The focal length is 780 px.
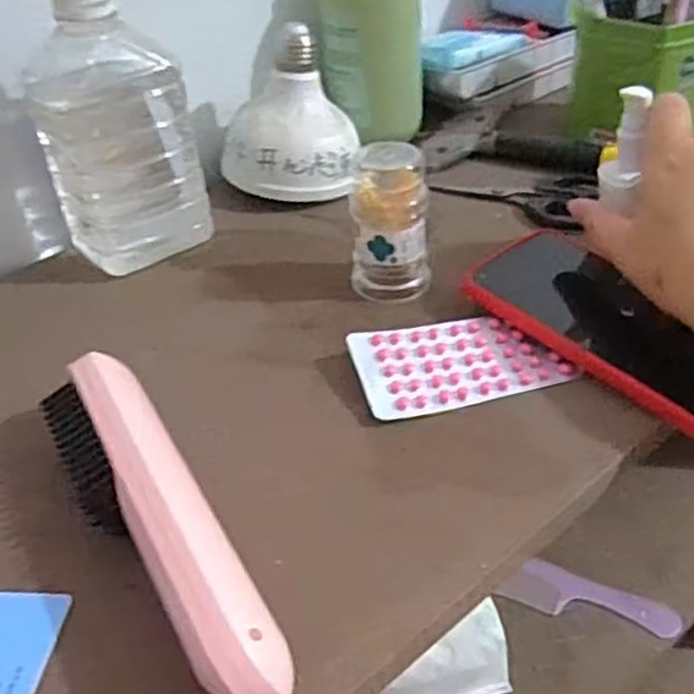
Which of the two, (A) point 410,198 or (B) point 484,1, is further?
(B) point 484,1

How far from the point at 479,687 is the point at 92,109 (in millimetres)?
468

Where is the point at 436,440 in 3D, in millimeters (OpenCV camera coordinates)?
(42, 44, 363)

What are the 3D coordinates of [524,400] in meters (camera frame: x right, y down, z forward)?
(0.088, 0.027, 0.381)

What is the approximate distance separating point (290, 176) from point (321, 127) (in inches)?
1.56

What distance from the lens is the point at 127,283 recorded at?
0.497 metres

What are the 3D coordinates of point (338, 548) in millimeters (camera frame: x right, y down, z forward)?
(-3, 83, 314)

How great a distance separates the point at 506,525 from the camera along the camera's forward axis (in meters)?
0.318

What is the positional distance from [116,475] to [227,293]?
0.192 meters

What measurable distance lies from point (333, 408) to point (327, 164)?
0.214 meters

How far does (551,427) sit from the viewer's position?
0.361 metres

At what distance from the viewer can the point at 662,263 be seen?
14.41 inches

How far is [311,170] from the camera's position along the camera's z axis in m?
0.535

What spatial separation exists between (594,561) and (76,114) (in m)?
0.545

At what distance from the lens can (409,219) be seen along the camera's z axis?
17.20 inches

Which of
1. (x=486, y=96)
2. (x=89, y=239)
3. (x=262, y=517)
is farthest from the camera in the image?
(x=486, y=96)

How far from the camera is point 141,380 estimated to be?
1.274 feet

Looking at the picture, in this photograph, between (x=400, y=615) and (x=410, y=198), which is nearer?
(x=400, y=615)

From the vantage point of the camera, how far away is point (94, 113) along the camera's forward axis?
473 mm

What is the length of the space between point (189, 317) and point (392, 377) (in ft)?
0.444

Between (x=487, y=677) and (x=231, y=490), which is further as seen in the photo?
(x=487, y=677)

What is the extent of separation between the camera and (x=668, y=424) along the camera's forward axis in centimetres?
35.8

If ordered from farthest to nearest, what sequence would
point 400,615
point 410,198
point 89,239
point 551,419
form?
point 89,239 → point 410,198 → point 551,419 → point 400,615
